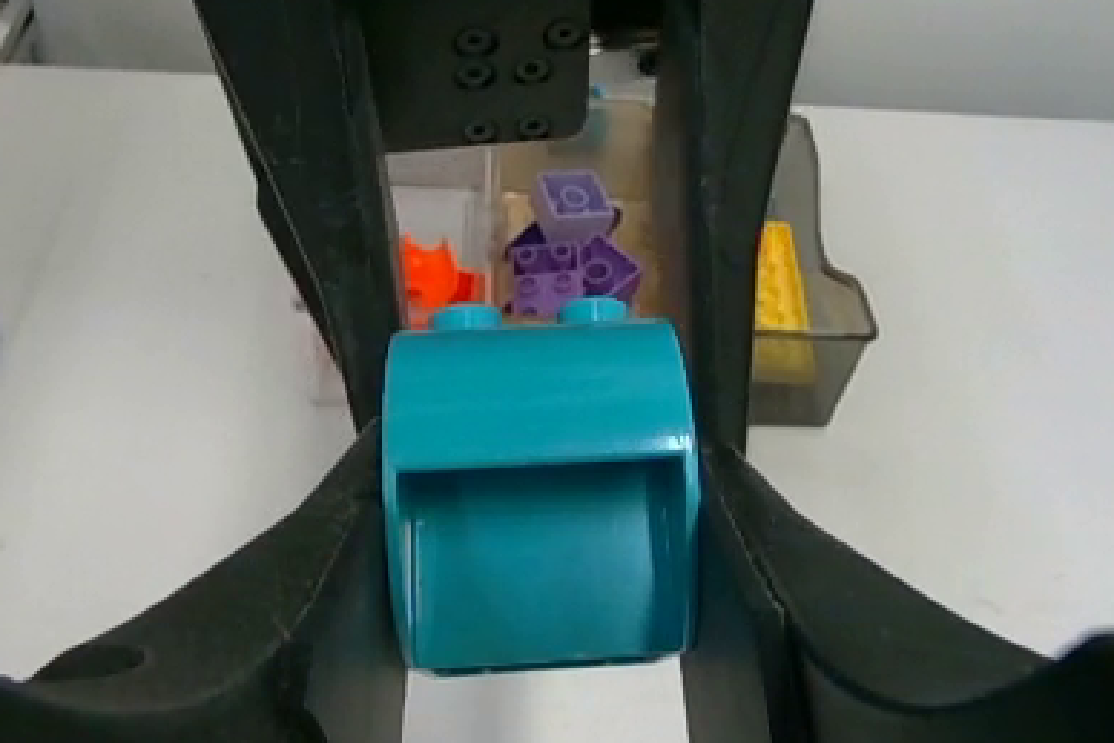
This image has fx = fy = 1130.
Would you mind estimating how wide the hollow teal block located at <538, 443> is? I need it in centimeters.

About 3.3 centimeters

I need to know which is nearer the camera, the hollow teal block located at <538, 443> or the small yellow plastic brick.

The hollow teal block

